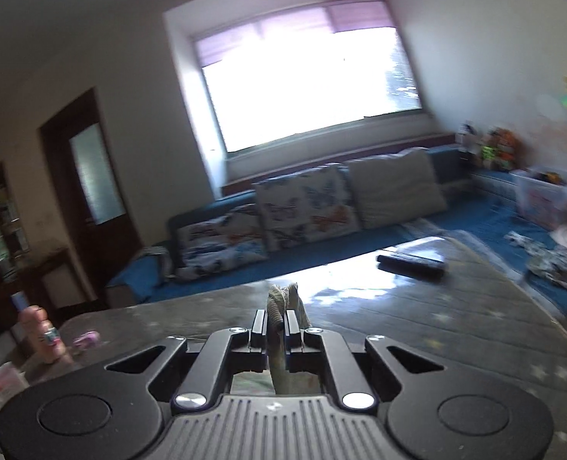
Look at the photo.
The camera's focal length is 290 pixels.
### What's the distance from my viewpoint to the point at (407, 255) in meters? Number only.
0.56

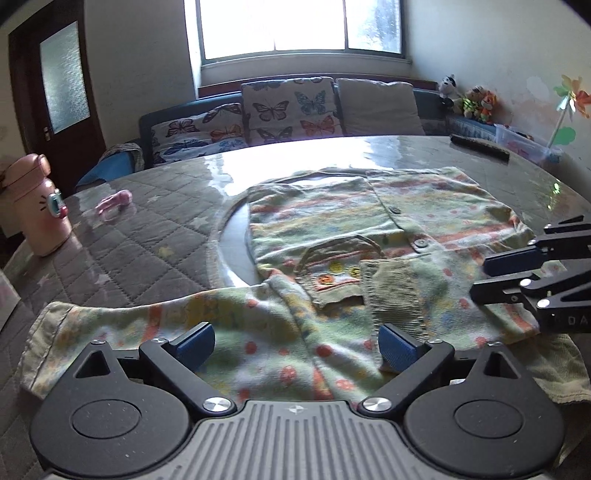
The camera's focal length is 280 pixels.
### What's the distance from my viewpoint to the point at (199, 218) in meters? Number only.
0.32

